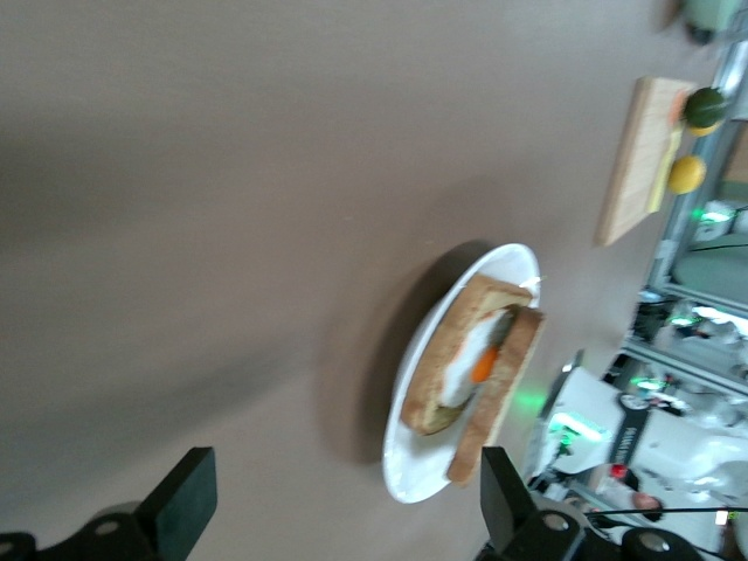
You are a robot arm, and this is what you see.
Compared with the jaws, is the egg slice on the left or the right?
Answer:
Right, judging by the image.
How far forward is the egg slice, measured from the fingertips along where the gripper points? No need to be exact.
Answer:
7 inches from the fingertips.
